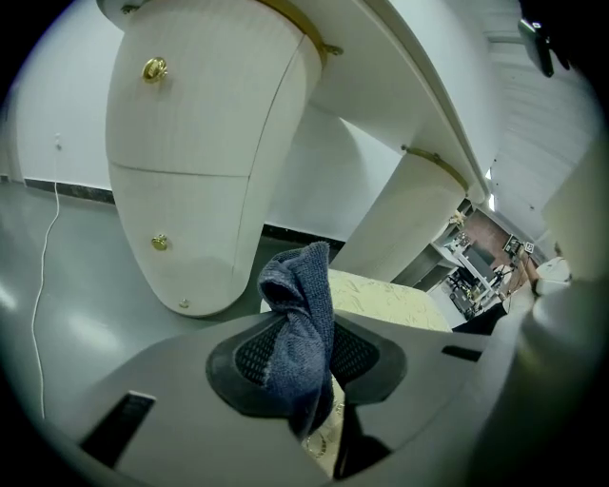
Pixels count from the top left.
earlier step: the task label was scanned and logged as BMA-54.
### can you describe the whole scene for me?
a gripper is holding a bunched-up dark blue cloth in a room with a shiny grey floor. behind it is a white piece of furniture with rounded supports and gold knobs, and a pale yellow patterned surface sits just past the gripper. a white cord runs along the floor on the left, and there's a cluttered area off to the right.

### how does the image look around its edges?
dark and rounded, with fisheye distortion

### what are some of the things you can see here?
gripper, dark blue cloth, white furniture with gold knobs, white cord

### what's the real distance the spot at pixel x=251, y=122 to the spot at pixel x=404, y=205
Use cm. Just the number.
49.3

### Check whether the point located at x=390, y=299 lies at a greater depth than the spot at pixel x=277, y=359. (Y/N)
Y

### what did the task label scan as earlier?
the task label was logged as BMA-54.

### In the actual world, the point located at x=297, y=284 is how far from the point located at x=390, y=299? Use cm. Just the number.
18.9

